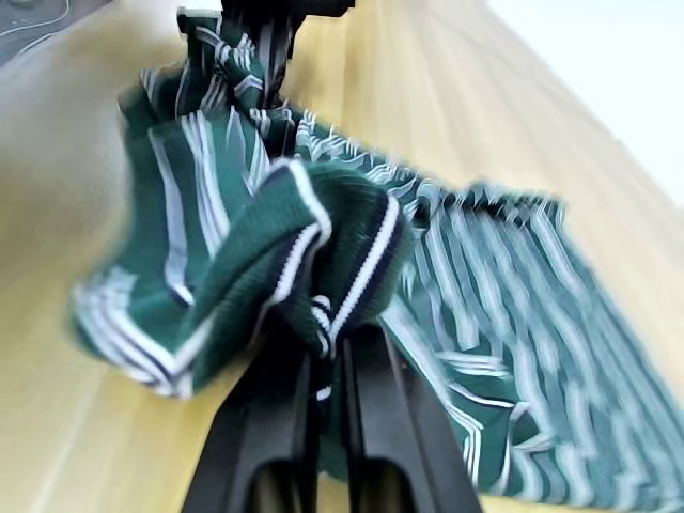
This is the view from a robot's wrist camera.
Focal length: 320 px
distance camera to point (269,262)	67 mm
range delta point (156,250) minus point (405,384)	67 mm
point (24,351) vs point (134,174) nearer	point (24,351)
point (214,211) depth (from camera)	143 mm
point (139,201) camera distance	145 mm
